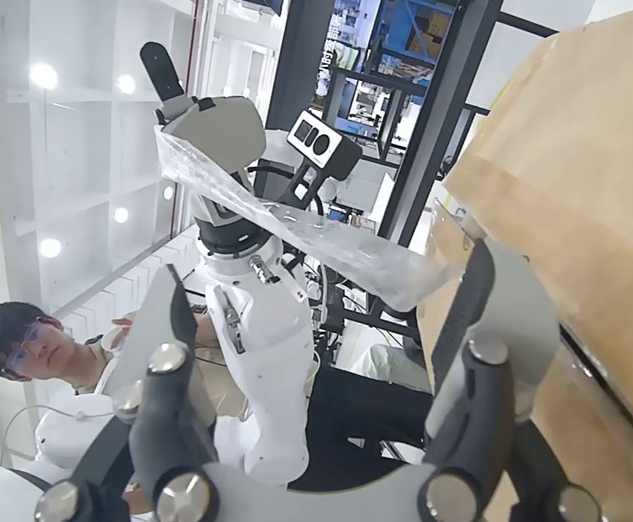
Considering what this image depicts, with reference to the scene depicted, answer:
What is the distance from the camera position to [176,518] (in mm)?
55

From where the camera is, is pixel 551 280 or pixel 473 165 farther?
pixel 473 165

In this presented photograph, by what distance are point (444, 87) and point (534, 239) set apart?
0.728 meters

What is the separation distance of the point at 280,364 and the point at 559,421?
342mm

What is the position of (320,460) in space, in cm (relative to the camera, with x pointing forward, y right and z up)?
(75.6, 0.8, -40.9)

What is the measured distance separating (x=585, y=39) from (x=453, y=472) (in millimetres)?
226

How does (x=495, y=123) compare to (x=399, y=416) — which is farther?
(x=399, y=416)

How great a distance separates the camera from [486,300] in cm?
8.9

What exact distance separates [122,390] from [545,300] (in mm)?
100

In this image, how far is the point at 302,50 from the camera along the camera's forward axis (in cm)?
68.1

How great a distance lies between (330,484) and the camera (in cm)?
73.6

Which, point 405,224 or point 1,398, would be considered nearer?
point 405,224

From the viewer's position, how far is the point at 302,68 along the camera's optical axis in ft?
2.356

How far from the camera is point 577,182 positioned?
13.6 centimetres

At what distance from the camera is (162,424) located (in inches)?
2.90

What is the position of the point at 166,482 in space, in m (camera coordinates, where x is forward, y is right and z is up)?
(0.064, -0.026, -0.038)

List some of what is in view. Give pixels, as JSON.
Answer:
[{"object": "tape strip", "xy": [286, 220]}]

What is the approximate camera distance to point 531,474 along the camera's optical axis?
7.8cm
